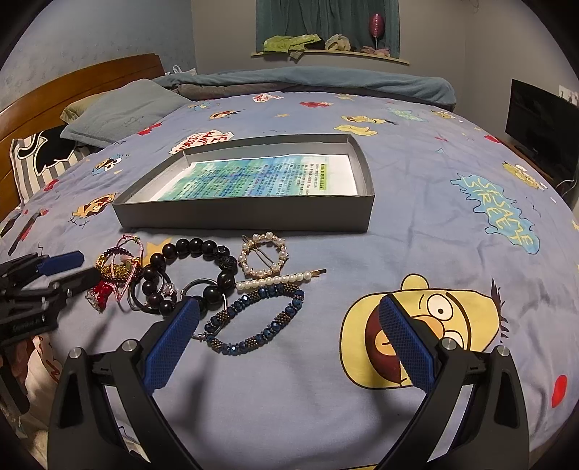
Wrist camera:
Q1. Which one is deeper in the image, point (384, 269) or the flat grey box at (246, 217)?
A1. flat grey box at (246, 217)

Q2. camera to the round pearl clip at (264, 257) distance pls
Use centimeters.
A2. 17.9

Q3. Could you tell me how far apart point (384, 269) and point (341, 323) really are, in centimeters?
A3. 5.4

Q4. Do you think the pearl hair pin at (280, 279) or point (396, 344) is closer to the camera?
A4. point (396, 344)

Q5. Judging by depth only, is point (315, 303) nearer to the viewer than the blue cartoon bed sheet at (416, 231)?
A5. Yes.

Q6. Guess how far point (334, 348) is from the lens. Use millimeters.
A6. 126

